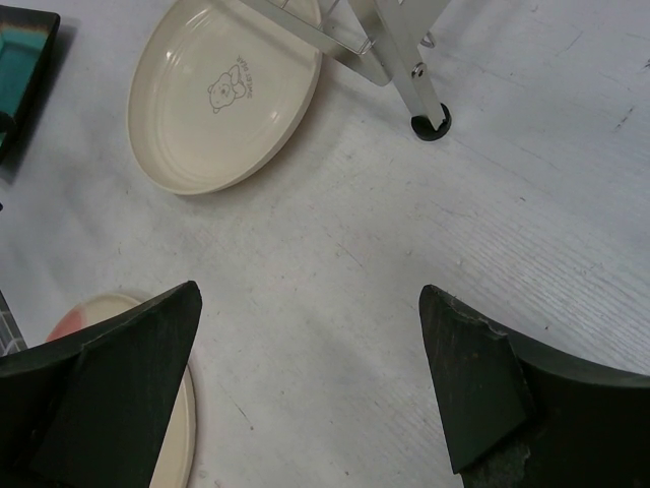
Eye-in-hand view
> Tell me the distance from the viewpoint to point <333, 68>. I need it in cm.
Approximately 29.1 cm.
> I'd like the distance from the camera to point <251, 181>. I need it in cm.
Approximately 30.9 cm.
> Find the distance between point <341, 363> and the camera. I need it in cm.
Approximately 24.9 cm.
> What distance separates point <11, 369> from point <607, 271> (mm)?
Approximately 230 mm.
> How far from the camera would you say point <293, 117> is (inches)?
Approximately 10.7 in.
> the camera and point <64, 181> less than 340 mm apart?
Nope.
